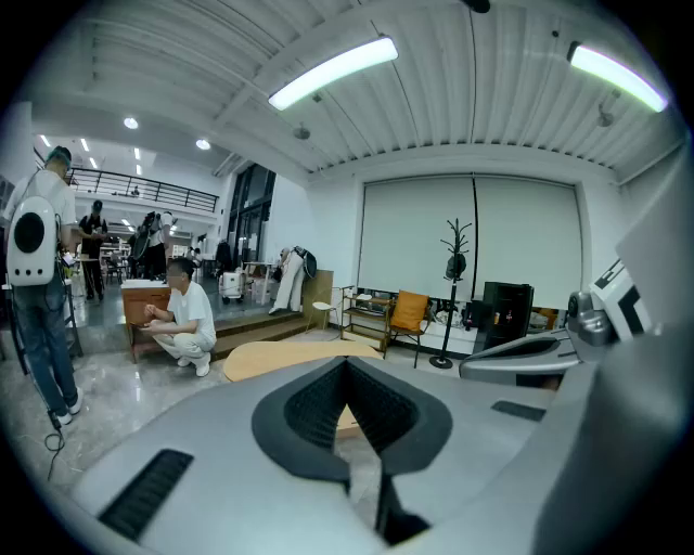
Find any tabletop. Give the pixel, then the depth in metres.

294,357, 0.98m

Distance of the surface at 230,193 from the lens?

4.17m

